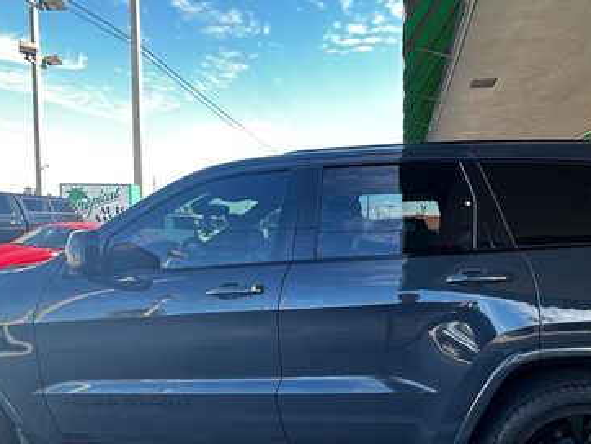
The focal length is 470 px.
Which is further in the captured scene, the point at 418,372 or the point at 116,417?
the point at 116,417

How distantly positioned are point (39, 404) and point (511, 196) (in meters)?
2.49

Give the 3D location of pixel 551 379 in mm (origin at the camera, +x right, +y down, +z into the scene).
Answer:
(1121, 691, 1869)

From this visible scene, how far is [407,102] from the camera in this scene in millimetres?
9988

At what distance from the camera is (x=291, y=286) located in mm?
2105

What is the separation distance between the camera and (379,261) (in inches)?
80.9

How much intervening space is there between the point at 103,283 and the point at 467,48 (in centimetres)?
568

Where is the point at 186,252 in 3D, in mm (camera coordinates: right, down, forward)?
(-526, 166, 2415)

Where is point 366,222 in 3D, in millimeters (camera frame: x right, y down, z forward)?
(349, 14, 2218)

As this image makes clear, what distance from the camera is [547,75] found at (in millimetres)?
6992

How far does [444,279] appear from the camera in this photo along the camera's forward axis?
1936mm

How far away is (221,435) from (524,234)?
1695 millimetres

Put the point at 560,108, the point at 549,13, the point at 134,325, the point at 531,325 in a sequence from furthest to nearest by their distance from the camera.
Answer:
the point at 560,108
the point at 549,13
the point at 134,325
the point at 531,325

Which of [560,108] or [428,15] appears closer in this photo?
[428,15]

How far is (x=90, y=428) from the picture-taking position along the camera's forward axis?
2.34 meters

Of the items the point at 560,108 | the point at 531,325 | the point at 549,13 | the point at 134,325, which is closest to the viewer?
the point at 531,325

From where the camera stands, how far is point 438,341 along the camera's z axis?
1.91m

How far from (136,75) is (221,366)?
14139 millimetres

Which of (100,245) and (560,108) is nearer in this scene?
(100,245)

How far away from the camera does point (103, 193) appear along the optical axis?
1634 cm

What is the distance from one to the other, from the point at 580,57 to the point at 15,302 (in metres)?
6.97

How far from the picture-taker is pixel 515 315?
1.84 metres

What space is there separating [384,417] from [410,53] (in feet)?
19.5
